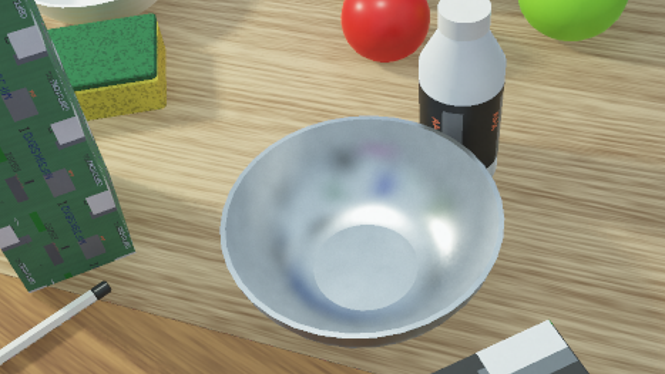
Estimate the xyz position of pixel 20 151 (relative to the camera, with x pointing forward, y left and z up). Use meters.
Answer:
(0.435, 0.166, 0.019)

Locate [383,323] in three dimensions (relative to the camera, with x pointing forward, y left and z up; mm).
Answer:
(470, -29, -79)

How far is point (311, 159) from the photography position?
1.708ft

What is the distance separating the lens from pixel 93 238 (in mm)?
501

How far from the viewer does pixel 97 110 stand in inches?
23.79

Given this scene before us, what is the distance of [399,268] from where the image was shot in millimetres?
496

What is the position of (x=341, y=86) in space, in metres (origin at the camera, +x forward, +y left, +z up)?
(0.615, -0.006, 0.077)

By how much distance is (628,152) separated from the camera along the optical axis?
0.55 meters

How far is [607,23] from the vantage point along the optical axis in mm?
592

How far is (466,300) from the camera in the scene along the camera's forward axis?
1.386ft

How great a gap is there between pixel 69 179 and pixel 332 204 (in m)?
0.16

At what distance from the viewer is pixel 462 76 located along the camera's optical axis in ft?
1.53

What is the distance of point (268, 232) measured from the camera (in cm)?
50.3
